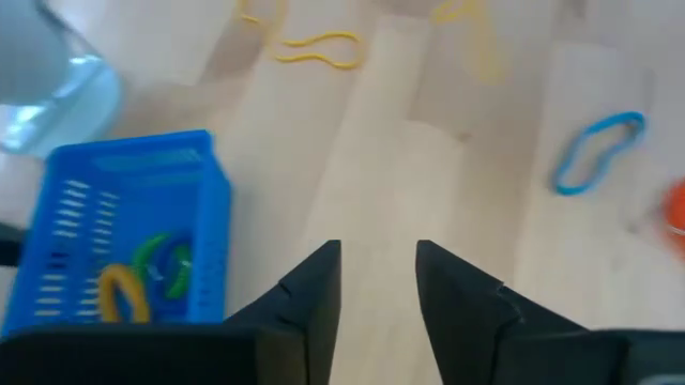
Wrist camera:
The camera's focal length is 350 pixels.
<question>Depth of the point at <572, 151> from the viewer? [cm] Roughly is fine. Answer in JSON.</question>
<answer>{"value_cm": 24}</answer>
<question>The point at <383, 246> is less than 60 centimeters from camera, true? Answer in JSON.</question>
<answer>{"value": true}</answer>
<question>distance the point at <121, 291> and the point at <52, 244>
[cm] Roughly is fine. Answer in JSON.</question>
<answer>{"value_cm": 5}</answer>
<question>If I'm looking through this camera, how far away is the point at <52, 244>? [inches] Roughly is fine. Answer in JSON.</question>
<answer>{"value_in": 9}</answer>
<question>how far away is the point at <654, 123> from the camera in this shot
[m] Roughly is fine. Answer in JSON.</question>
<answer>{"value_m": 0.24}</answer>
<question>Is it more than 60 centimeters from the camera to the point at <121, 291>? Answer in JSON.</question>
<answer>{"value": false}</answer>
